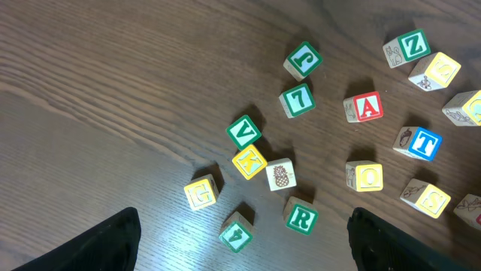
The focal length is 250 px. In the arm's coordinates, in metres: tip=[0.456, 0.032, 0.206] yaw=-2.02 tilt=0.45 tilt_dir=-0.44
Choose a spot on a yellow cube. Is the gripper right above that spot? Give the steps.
Yellow cube: at (249, 162)
Where the gripper would land: (241, 165)
Error right in the image ≈ 0.009 m
Error up in the image ≈ 0.003 m
Image right, in the arm's axes = (cos(yaw), sin(yaw)) = (cos(-2.02), sin(-2.02)) = (-0.434, -0.901)
Image up, in the arm's axes = (-sin(yaw), cos(yaw)) = (0.901, -0.434)
Move = error right × image right + error up × image up = 0.009 × (-0.434, -0.901) + 0.003 × (0.901, -0.434) = (-0.001, -0.009) m
Goal = tip + move = (0.456, 0.032) + (-0.001, -0.009) = (0.455, 0.023) m
Distance to move = √((-0.001)² + (-0.009)²) = 0.009 m
Lined up (within 0.02 m)? 0.009 < 0.02, so yes
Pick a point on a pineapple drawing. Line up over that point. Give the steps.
Pineapple drawing: at (281, 177)
Where the gripper would land: (241, 165)
Error right in the image ≈ 0.046 m
Error up in the image ≈ -0.012 m
Image right, in the arm's axes = (cos(yaw), sin(yaw)) = (cos(-2.02), sin(-2.02)) = (-0.434, -0.901)
Image up, in the arm's axes = (-sin(yaw), cos(yaw)) = (0.901, -0.434)
Move = error right × image right + error up × image up = 0.046 × (-0.434, -0.901) + (-0.012) × (0.901, -0.434) = (-0.031, -0.036) m
Goal = tip + move = (0.456, 0.032) + (-0.031, -0.036) = (0.425, -0.004) m
Distance to move = √((-0.031)² + (-0.036)²) = 0.048 m
Lined up to begin with (within 0.02 m)? 0.048 ≥ 0.02, so no
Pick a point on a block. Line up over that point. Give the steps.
Block: at (423, 196)
Where the gripper would land: (241, 165)
Error right in the image ≈ 0.206 m
Error up in the image ≈ -0.032 m
Image right, in the arm's axes = (cos(yaw), sin(yaw)) = (cos(-2.02), sin(-2.02)) = (-0.434, -0.901)
Image up, in the arm's axes = (-sin(yaw), cos(yaw)) = (0.901, -0.434)
Move = error right × image right + error up × image up = 0.206 × (-0.434, -0.901) + (-0.032) × (0.901, -0.434) = (-0.118, -0.172) m
Goal = tip + move = (0.456, 0.032) + (-0.118, -0.172) = (0.338, -0.140) m
Distance to move = √((-0.118)² + (-0.172)²) = 0.209 m
Lined up to begin with (within 0.02 m)? 0.209 ≥ 0.02, so no
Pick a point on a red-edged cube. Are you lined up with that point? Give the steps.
Red-edged cube: at (363, 105)
Where the gripper would land: (241, 165)
Error right in the image ≈ 0.136 m
Error up in the image ≈ 0.069 m
Image right, in the arm's axes = (cos(yaw), sin(yaw)) = (cos(-2.02), sin(-2.02)) = (-0.434, -0.901)
Image up, in the arm's axes = (-sin(yaw), cos(yaw)) = (0.901, -0.434)
Move = error right × image right + error up × image up = 0.136 × (-0.434, -0.901) + 0.069 × (0.901, -0.434) = (0.003, -0.152) m
Goal = tip + move = (0.456, 0.032) + (0.003, -0.152) = (0.459, -0.120) m
Distance to move = √(0.003² + (-0.152)²) = 0.152 m
Lined up (within 0.02 m)? 0.152 ≥ 0.02, so no
